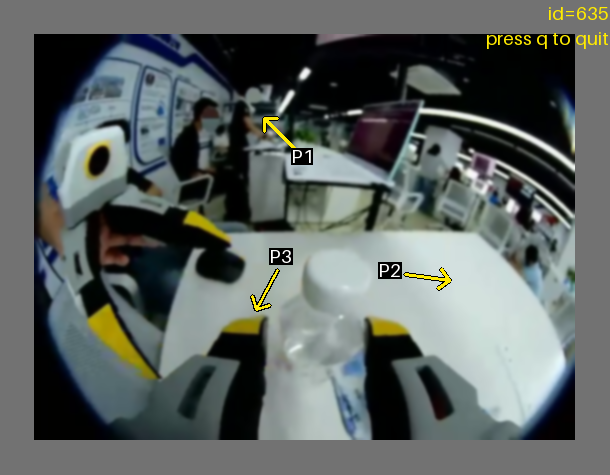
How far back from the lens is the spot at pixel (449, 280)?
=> 340 mm.
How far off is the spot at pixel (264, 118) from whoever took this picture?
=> 3208 mm.
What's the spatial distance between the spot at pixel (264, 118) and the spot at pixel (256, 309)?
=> 4194 mm.
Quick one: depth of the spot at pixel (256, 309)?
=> 243 mm.
